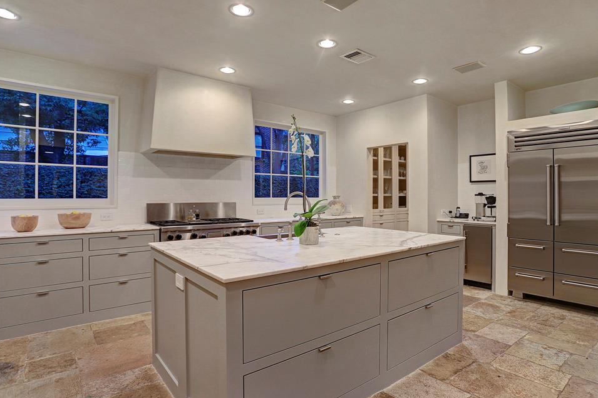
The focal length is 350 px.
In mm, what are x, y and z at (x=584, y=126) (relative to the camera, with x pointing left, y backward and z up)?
(-2907, -3472, 741)

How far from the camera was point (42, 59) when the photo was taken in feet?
11.6

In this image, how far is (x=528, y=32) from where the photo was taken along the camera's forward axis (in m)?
2.88

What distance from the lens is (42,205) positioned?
11.8 feet

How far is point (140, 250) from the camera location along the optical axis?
11.6 feet

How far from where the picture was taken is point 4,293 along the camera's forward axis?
9.57 ft

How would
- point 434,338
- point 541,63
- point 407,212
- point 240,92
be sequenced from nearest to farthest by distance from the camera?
point 434,338 < point 541,63 < point 240,92 < point 407,212

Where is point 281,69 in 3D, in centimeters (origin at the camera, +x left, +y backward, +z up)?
(19, -381, 142)

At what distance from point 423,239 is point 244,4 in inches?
85.4

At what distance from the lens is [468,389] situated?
2121 mm

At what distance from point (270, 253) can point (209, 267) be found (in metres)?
0.45

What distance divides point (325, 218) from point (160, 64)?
9.45 ft

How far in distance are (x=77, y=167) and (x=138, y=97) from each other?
1.04 m

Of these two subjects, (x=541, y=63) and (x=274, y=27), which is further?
(x=541, y=63)

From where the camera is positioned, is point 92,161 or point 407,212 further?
point 407,212

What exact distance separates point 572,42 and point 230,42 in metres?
3.05

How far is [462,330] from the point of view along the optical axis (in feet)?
9.59

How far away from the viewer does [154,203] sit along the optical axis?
4.12 m

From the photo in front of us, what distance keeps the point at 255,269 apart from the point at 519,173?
365 cm

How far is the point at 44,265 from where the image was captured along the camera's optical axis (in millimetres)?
3084

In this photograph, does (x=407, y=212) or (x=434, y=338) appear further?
(x=407, y=212)

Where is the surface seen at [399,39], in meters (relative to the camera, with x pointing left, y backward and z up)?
(-0.89, -3.06, 1.42)

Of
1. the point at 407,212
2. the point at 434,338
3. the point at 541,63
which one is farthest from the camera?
the point at 407,212
